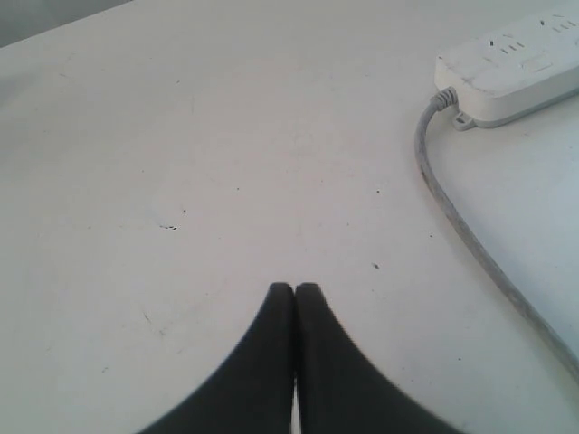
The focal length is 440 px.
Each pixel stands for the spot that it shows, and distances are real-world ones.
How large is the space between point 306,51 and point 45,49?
1.216 feet

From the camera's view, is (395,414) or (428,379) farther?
(428,379)

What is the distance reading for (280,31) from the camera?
471 mm

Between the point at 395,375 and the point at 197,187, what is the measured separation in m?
0.19

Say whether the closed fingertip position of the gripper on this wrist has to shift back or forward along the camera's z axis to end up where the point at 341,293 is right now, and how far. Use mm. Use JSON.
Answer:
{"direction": "forward", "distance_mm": 126}

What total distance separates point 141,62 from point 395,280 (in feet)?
1.27

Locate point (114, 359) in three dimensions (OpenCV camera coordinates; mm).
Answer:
(-96, 90, 250)

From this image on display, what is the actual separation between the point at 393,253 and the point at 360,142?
0.334ft

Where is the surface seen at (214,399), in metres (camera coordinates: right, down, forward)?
(-0.011, 0.031, 0.068)

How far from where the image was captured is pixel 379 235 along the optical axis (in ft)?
0.87

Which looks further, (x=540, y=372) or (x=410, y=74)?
(x=410, y=74)

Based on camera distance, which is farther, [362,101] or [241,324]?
[362,101]

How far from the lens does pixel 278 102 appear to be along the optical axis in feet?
1.26

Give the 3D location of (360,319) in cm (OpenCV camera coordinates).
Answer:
(3.8, 6.4, 23.3)

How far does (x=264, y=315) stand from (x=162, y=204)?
0.25 m

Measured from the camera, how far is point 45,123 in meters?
0.45

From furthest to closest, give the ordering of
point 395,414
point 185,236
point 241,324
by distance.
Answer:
point 185,236 → point 241,324 → point 395,414

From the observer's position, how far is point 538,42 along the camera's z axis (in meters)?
0.31

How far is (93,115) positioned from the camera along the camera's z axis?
0.44 meters

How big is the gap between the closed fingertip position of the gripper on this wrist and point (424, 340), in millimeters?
124

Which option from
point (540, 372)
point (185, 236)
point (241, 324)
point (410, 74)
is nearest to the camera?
point (540, 372)

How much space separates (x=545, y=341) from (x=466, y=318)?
3.4cm

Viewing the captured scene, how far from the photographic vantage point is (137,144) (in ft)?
1.27

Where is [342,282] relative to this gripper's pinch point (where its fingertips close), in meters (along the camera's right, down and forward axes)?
(0.029, 0.016, 0.130)

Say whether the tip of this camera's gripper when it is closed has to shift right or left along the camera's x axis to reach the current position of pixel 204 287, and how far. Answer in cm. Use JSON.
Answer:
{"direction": "left", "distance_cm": 5.2}

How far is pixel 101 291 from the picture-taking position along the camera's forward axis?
28.4 cm

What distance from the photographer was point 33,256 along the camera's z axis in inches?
12.61
